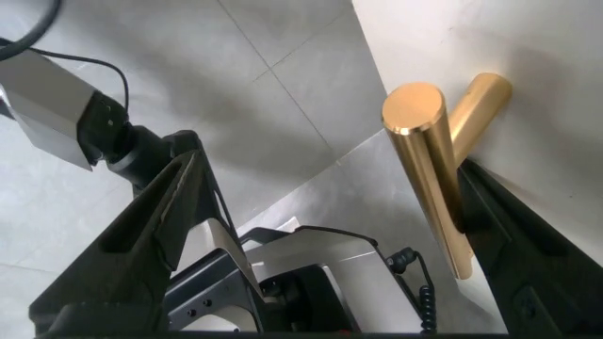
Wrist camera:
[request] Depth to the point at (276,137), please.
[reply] 77.2 cm.
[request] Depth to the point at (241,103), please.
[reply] 67.5 cm.
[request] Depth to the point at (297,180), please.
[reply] 90.6 cm.
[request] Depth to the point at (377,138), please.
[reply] 87.1 cm.
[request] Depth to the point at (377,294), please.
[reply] 55.9 cm.
